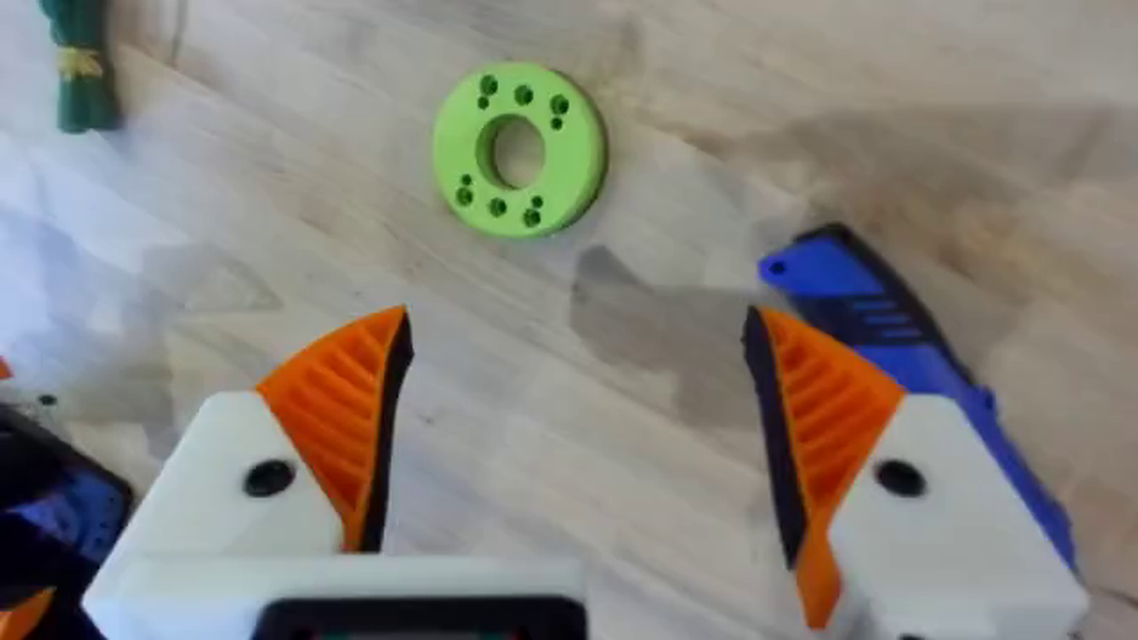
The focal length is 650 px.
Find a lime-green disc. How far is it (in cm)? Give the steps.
Position in the image: (516, 89)
Edges: (520, 63), (520, 237)
Size in pixels = 237 - 63 = 174 px
Actual size: about 8.5 cm
Depth = focal length * actual size / size in pixels = 650 * 8.5 / 174 = 31.8 cm
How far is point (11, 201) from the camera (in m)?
0.44
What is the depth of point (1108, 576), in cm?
31.4
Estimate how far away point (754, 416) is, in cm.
34.3
